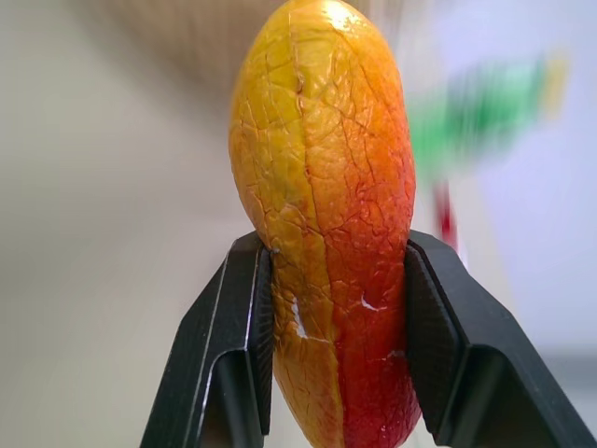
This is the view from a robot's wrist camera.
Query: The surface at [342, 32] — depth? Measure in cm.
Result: 6.9
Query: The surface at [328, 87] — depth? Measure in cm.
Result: 6.7
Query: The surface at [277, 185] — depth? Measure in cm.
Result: 6.9
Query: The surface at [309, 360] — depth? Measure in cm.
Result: 7.4
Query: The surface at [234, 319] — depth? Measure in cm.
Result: 6.1
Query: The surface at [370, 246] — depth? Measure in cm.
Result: 6.9
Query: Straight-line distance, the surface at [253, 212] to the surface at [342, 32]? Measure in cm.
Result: 3.8
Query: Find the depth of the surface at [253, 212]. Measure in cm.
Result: 7.5
